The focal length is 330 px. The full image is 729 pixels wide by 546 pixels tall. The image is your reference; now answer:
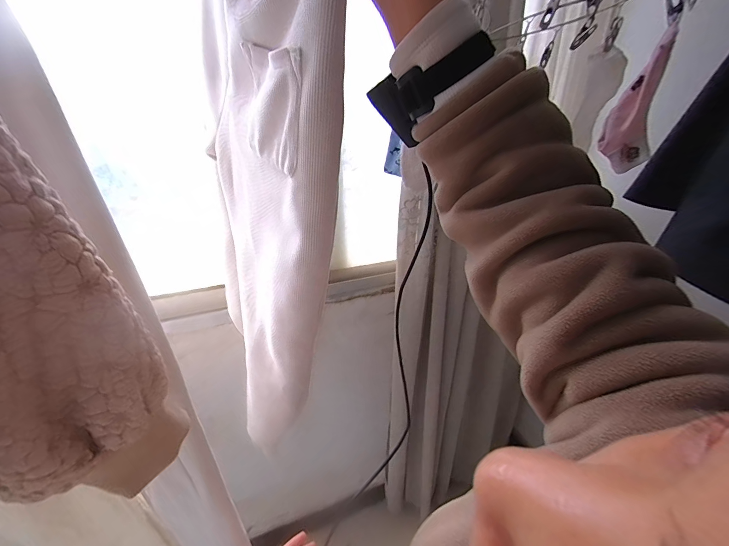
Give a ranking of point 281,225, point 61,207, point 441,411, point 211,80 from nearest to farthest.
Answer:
point 61,207
point 281,225
point 211,80
point 441,411

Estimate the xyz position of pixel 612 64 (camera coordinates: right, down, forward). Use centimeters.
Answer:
(41.3, -34.8, 54.5)

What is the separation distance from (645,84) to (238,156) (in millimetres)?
584

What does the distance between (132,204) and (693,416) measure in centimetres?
91.0

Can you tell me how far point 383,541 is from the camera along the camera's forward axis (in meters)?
1.231

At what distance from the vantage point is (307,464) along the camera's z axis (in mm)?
1179

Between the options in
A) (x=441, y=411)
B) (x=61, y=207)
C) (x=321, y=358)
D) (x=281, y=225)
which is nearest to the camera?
(x=61, y=207)

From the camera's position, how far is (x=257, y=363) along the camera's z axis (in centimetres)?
56.7

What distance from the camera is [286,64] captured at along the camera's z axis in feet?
0.979

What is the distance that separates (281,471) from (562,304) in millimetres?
1237

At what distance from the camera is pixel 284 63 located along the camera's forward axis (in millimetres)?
300

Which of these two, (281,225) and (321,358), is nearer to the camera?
(281,225)

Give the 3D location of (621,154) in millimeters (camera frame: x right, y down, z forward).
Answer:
(414, -191, 528)

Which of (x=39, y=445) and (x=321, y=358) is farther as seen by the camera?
(x=321, y=358)

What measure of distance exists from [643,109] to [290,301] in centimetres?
57.5

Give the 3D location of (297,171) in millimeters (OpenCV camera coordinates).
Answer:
(-70, -107, 343)

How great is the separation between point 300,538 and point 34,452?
0.345 metres

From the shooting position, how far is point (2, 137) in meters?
0.139

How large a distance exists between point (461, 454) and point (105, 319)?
4.881ft

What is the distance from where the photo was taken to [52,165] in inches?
8.98

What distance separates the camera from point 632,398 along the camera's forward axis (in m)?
0.181

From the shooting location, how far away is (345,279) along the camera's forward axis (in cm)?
93.0
